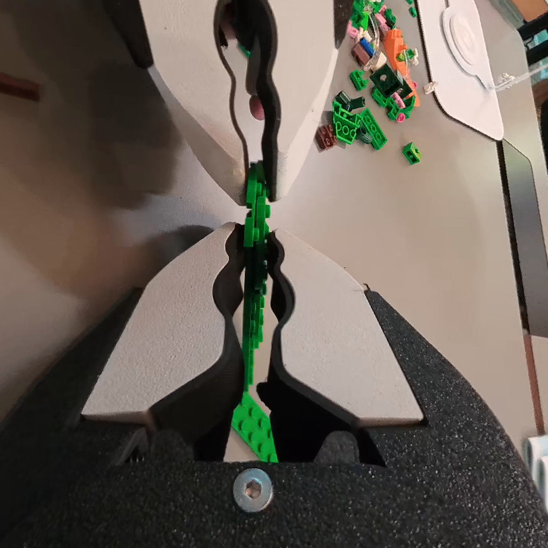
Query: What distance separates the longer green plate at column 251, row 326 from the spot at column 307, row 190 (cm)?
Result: about 11.8 centimeters
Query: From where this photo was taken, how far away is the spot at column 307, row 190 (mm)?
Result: about 222 millimeters
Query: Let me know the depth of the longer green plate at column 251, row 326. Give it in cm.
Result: about 13.9 centimeters
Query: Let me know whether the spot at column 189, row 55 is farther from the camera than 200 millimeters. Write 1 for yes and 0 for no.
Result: 0
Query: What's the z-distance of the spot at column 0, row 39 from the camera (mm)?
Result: about 128 millimeters
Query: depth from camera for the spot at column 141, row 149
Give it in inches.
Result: about 6.2 inches
